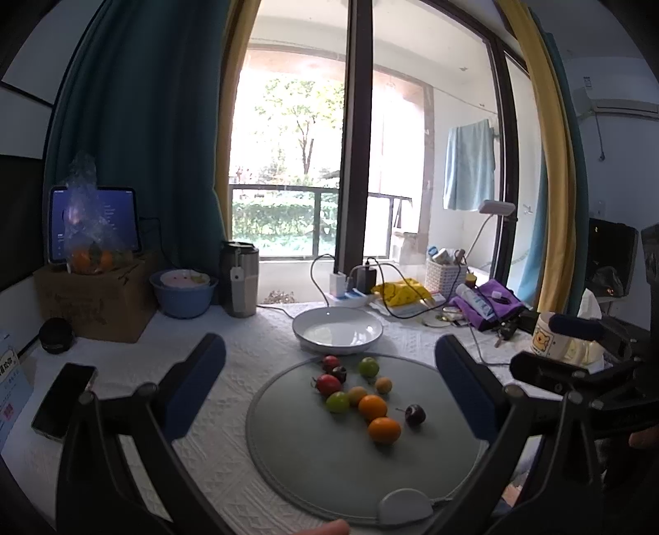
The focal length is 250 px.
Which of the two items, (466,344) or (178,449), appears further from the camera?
(466,344)

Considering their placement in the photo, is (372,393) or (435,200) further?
(435,200)

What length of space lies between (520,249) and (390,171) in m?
1.361

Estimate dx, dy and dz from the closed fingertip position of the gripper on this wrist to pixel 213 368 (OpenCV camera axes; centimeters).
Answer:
(-4.9, 1.0, -3.5)

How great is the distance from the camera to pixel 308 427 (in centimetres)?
25.8

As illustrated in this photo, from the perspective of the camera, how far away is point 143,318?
1.339ft

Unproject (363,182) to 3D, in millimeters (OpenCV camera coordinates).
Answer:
(105, -242, 702)

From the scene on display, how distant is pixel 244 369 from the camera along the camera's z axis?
0.364 meters

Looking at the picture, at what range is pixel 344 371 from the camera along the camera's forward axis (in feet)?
1.155

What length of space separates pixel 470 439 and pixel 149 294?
631 mm

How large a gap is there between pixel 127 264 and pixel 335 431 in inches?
18.00

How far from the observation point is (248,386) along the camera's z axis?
324 mm

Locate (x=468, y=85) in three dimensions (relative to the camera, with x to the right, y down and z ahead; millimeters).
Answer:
(1477, -1884, 1812)

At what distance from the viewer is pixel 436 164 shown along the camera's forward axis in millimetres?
2162

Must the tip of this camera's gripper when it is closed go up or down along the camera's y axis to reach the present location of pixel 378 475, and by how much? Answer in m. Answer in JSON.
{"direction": "down", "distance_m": 0.180}

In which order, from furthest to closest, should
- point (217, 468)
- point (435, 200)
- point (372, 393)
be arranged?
point (435, 200)
point (372, 393)
point (217, 468)

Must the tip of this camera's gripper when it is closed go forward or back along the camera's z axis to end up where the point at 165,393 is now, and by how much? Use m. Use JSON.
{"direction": "back", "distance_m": 0.065}

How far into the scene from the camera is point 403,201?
2.333 meters

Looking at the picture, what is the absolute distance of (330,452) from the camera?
0.222 metres

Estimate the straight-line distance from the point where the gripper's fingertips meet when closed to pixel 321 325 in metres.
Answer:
0.409

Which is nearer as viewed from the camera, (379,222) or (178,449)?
(178,449)

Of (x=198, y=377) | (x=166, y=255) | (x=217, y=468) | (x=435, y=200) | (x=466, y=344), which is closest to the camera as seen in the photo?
(x=198, y=377)

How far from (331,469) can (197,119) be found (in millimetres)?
618

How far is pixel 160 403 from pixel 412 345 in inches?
18.64

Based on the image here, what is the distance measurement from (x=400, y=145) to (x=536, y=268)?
5.490 ft

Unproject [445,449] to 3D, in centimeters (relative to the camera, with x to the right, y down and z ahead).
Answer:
(13.7, 21.4, 21.1)

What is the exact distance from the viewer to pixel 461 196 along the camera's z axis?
1669 millimetres
